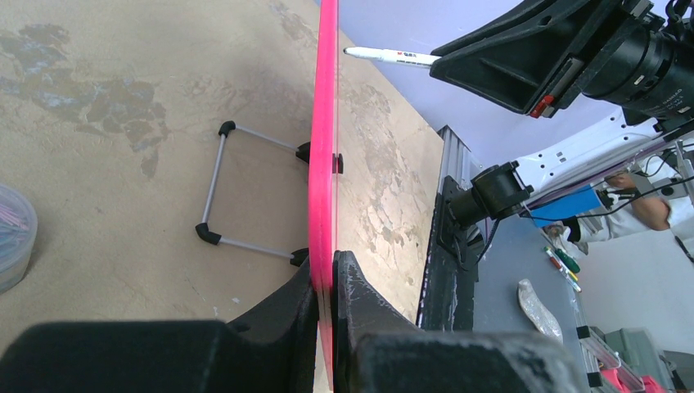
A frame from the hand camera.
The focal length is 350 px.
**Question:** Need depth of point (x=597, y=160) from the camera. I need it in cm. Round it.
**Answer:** About 53 centimeters

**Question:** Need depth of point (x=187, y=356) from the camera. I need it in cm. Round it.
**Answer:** About 3 centimeters

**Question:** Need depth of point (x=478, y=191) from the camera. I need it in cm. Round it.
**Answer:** About 61 centimeters

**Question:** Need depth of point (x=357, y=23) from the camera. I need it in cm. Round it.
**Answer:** About 78 centimeters

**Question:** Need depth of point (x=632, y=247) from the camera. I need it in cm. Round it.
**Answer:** About 165 centimeters

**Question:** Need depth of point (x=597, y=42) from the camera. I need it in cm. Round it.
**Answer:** About 24 centimeters

